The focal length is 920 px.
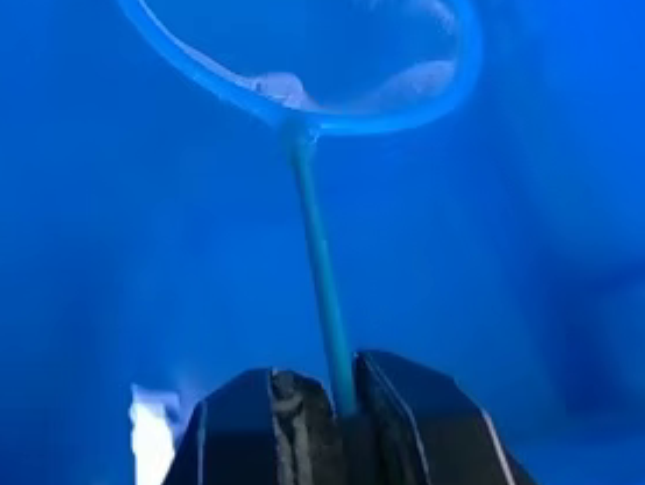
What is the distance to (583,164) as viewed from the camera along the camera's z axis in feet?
0.645

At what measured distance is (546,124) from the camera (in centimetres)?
19.8

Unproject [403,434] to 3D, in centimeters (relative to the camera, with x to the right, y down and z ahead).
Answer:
(0.6, 1.5, 7.3)

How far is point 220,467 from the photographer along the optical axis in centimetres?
6.8

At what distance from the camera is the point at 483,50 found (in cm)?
20.1

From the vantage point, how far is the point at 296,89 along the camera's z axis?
6.85 inches

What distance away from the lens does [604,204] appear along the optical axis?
0.196m

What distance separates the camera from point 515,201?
0.655ft

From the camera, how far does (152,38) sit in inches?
6.61

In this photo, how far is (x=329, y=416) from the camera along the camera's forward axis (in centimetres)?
7.7

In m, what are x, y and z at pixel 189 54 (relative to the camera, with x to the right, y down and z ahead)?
(-0.024, -0.034, 0.168)
